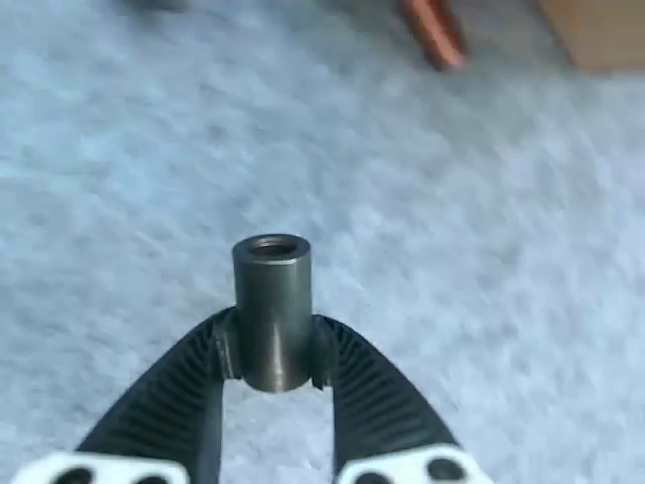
Relative to the camera, is the cardboard box at (x=605, y=30) nearer than point (x=478, y=400)? yes
camera to point (x=305, y=397) distance pls
Use metres. Roughly 0.148 m.
i need the depth for the dark metal sleeve at (x=270, y=304)
Use metres. The depth is 0.107 m.
Find the real distance, not the image one, between point (x=332, y=39) and the dark metal sleeve at (x=270, y=304). Use metres. Roughly 0.070 m in a straight line.
Point (x=365, y=44) — depth, in metres? Around 0.120 m.
Distance of point (x=41, y=197) from the lens, in metres? Depth: 0.127 m.
Quick one: depth of point (x=332, y=39), in metres? 0.120 m or so.
Estimate the camera's range to point (x=465, y=147). Use metres. I'd say 0.128 m.
